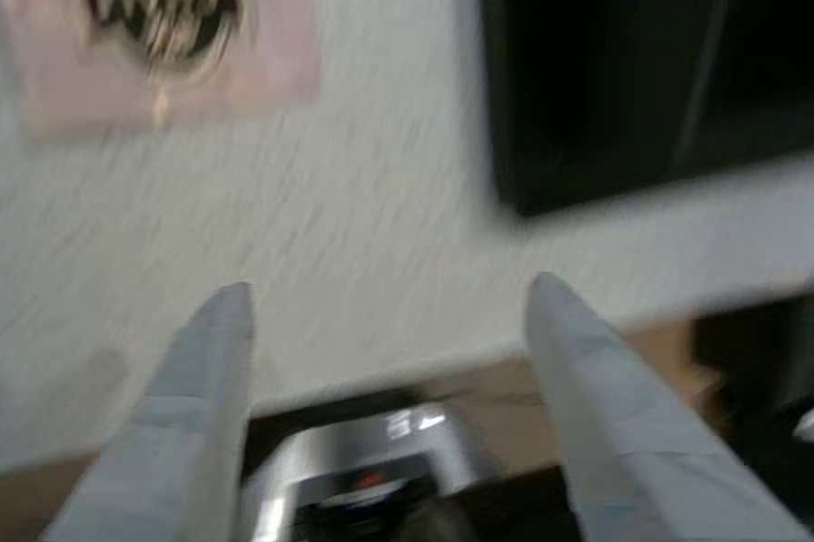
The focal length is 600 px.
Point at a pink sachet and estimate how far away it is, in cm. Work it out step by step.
Pixel: (129, 60)
Edge pixels: (18, 65), (319, 65)
Apparent span = 319 − 18 = 301 px
Physical span ≈ 9.5 cm
Distance = focal length × physical span / apparent span = 600 × 9.5 / 301 = 18.9 cm
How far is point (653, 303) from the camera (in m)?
0.285
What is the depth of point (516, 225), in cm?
24.9
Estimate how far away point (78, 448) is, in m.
0.225
